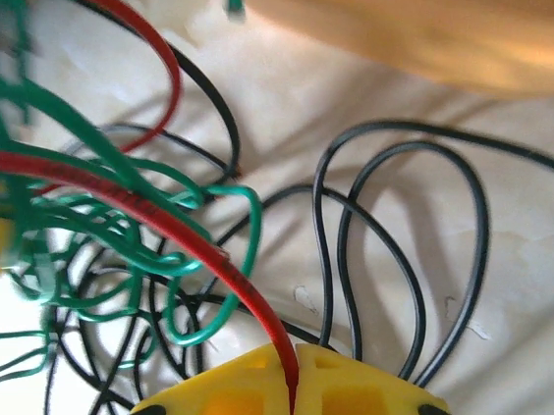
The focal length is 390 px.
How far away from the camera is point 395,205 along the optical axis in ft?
0.423

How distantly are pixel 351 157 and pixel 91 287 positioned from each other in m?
0.124

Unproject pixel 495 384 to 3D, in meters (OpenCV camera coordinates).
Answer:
(0.069, 0.056, 0.118)

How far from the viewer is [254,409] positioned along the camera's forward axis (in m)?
0.071

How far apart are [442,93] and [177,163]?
101 millimetres

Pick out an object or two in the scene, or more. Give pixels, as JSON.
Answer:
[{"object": "single red cable", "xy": [168, 220]}]

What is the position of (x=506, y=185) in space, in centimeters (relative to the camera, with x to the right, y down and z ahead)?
(7.1, -0.7, 11.8)

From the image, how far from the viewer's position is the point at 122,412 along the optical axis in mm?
163

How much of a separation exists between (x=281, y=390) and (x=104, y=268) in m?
0.123

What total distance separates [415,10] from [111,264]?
150mm

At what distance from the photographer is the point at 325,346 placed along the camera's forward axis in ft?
0.432

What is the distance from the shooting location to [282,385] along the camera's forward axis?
0.228ft

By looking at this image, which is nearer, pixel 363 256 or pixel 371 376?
pixel 371 376

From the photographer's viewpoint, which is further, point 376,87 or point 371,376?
point 376,87

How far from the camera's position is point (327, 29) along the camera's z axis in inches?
5.31

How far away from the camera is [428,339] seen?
12.4 centimetres

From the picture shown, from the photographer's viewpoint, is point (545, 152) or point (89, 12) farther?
point (89, 12)

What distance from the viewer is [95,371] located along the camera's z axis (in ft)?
0.544
